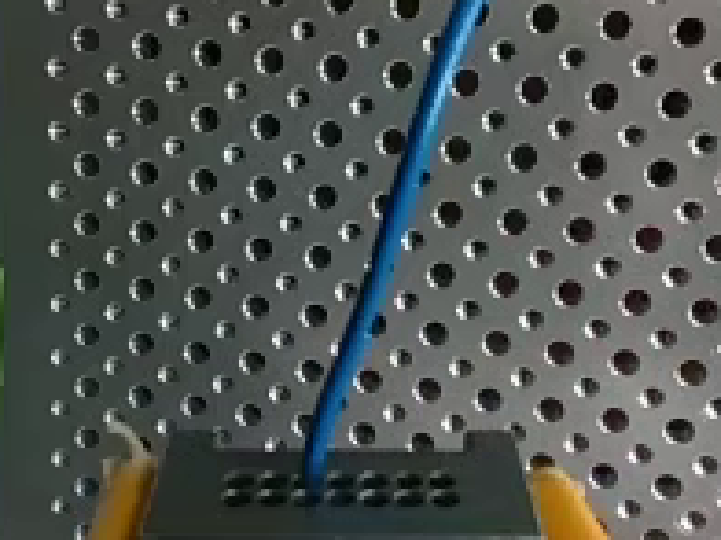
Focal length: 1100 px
Input: Does the point at (689, 365) lie beyond 50 cm of the camera?
Output: No
Input: Does the point at (443, 284) lie beyond 20 cm of the camera?
Output: Yes
Input: Does the point at (211, 126) lie beyond 50 cm of the camera?
Output: No
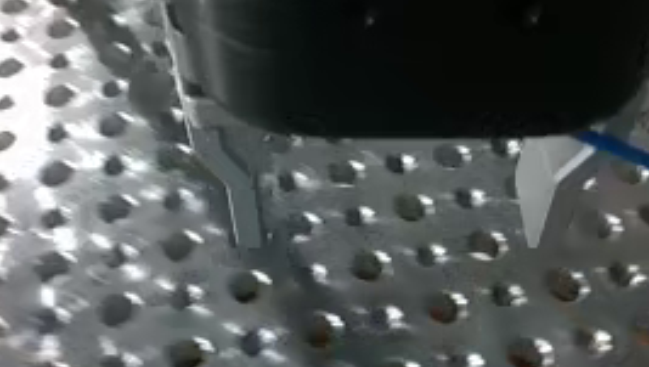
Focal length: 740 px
Input: Does the point at (548, 300) lie beyond 6.8 cm of the camera?
Output: Yes
Input: Does the point at (326, 227) lie beyond 36 cm of the camera?
Output: No
Input: Does the point at (455, 217) lie beyond 24 cm of the camera?
Output: No
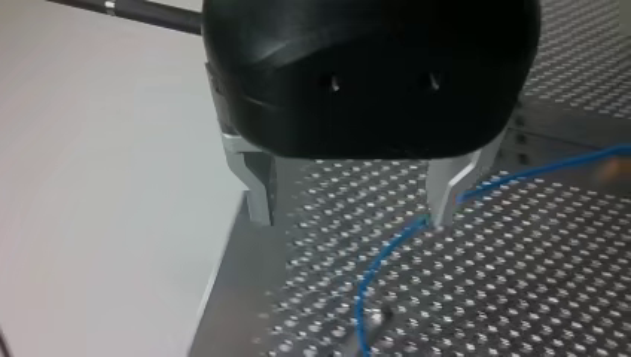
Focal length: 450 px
Input: Does the point at (366, 240) lie beyond 23 cm of the camera?
Output: Yes
Input: Does the point at (387, 302) lie beyond 20 cm of the camera?
Output: Yes
Input: Does the point at (567, 171) lie beyond 40 cm of the camera?
Output: Yes
